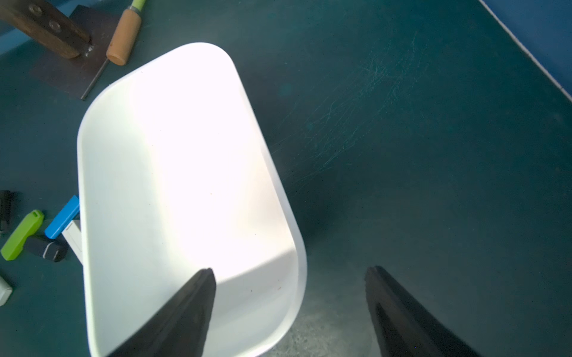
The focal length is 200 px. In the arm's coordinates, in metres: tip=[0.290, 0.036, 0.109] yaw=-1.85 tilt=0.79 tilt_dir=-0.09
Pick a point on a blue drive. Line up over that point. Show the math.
Blue drive: pixel (70, 210)
Where the gripper would land: (296, 275)
Error right in the picture ≈ -0.292 m
Error up in the picture ≈ 0.052 m
Picture right, in the arm's axes = (cos(yaw), sin(yaw)) = (cos(-1.85), sin(-1.85)) = (-0.276, -0.961)
Picture up, in the arm's axes = (-sin(yaw), cos(yaw)) = (0.961, -0.276)
Move = error right · picture right + error up · picture up = -0.292 · (-0.276, -0.961) + 0.052 · (0.961, -0.276) = (0.131, 0.266) m
Target = tip + move = (0.290, 0.036) + (0.131, 0.266) = (0.421, 0.302) m
Distance to move = √(0.131² + 0.266²) = 0.297 m
Lined up to begin with (within 0.02 m)? 0.297 ≥ 0.02, so no
